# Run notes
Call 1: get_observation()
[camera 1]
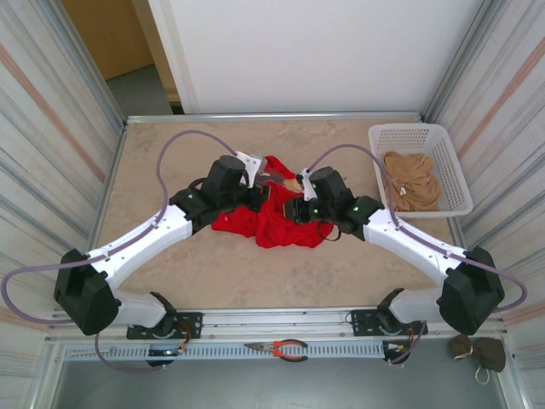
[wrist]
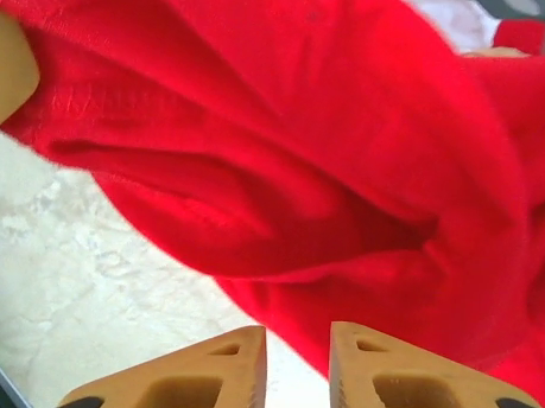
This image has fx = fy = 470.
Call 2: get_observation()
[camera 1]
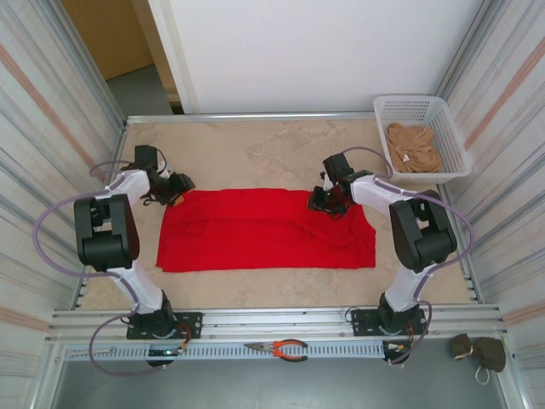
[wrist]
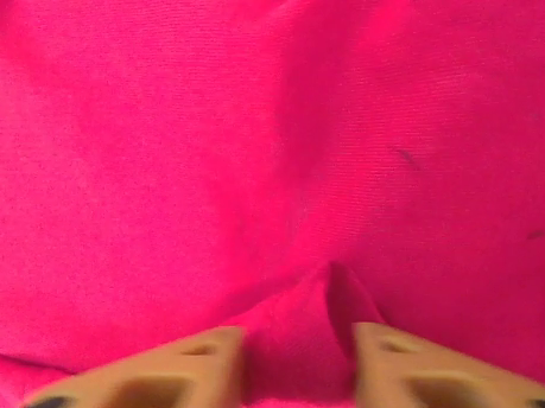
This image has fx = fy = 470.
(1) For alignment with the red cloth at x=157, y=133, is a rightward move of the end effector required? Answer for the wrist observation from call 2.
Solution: no
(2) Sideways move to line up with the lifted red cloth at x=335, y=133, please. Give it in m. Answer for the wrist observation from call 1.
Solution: right by 0.008 m
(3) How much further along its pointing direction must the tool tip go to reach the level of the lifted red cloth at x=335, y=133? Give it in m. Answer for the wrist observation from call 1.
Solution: 0.036 m
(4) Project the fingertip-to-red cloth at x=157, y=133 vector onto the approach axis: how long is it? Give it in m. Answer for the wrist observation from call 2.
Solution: 0.036 m
